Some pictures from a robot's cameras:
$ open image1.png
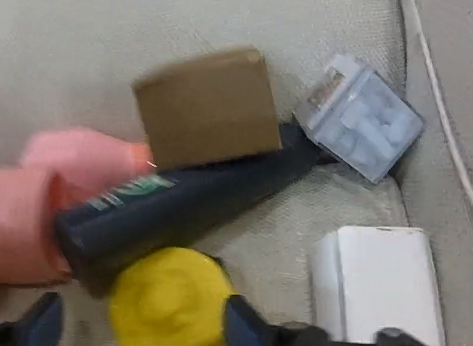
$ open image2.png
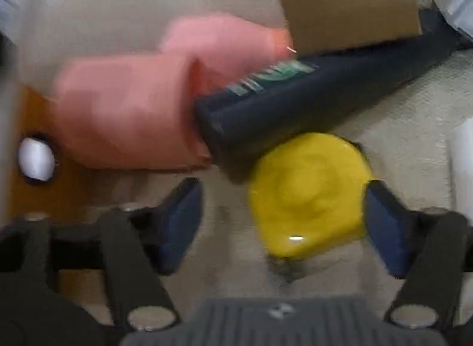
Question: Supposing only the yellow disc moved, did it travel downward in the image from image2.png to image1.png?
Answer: Yes.

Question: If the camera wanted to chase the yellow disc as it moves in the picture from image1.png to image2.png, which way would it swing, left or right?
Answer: Right.

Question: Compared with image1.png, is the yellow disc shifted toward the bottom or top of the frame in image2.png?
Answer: Top.

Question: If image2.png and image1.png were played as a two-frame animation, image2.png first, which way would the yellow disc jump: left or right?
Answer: Left.

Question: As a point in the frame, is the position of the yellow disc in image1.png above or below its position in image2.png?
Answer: Below.

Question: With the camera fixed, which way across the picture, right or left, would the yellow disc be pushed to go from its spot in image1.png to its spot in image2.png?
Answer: Right.

